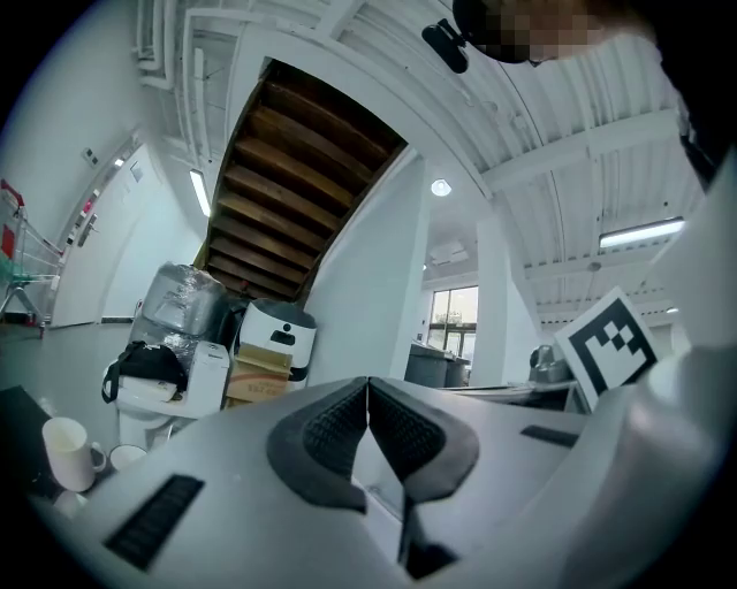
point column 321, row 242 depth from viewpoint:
5.8 feet
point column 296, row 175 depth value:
4.0 feet
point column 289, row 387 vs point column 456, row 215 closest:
Point column 289, row 387
